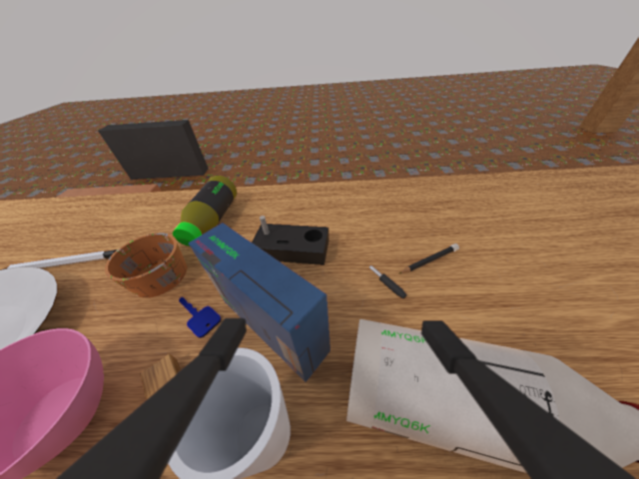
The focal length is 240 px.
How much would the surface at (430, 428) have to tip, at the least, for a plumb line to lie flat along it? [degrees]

29

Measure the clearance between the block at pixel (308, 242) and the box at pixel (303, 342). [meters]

0.035

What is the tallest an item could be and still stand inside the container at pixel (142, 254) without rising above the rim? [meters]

0.036

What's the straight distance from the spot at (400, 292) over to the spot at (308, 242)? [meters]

0.115

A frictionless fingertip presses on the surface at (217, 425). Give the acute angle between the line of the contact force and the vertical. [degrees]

85

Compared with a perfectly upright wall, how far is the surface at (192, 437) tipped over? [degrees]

5

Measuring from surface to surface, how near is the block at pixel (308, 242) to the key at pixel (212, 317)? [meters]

0.073

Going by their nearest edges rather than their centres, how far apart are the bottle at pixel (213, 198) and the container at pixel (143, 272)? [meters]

0.009

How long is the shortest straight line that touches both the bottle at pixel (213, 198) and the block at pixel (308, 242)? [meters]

0.066

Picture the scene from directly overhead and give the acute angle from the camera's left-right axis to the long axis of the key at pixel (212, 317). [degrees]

38

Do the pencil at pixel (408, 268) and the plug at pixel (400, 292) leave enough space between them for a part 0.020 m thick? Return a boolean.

False

